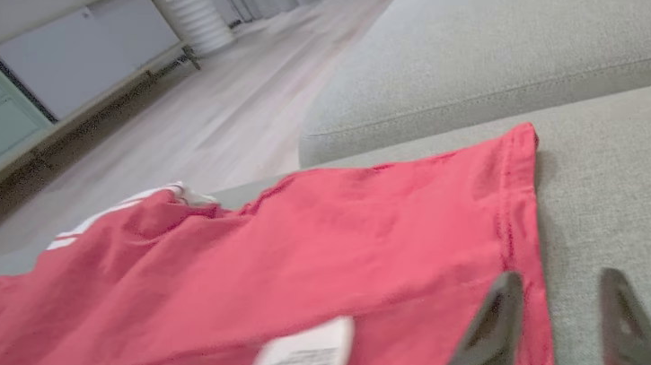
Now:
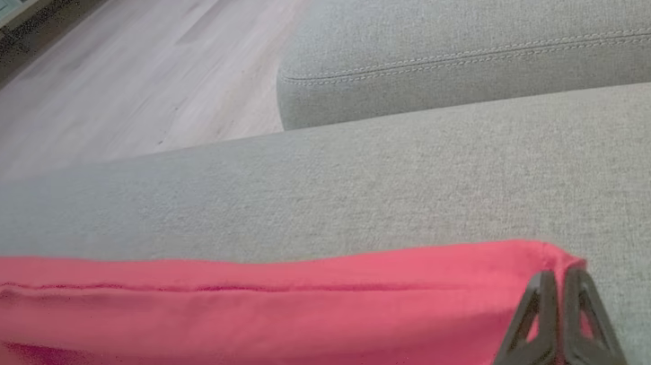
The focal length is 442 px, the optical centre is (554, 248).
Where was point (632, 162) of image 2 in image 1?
[617, 130]
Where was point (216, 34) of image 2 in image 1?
[233, 139]
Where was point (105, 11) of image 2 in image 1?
[128, 129]
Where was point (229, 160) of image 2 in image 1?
[264, 182]
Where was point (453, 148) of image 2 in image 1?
[462, 145]
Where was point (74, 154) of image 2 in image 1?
hidden
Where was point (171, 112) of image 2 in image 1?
hidden
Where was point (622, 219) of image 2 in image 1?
[613, 164]
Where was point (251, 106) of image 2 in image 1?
hidden
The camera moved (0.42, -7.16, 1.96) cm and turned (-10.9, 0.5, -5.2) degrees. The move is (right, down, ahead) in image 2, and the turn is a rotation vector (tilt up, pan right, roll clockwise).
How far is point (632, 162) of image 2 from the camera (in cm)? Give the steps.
Same point in image 1: (617, 130)
Lens distortion: small
Without the rotation = (617, 130) rotated by (10.9, -0.5, 5.2) degrees = (633, 41)
Shift in y = 41 − 162 = -121 px
Pixels from centre = 41 − 248 = -207 px
Depth = (focal length × move down − pixels from centre × move ahead) ÷ shift = (442 × (-7.16) − (-207) × 1.96) ÷ (-121) = (-3164.72 − (-405.72)) ÷ (-121) = -2759 ÷ (-121) = 22.8 cm
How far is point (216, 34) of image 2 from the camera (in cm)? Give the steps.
Same point in image 1: (233, 139)
Lens distortion: too large to triangulate
Estimated depth ≈ 138.2 cm
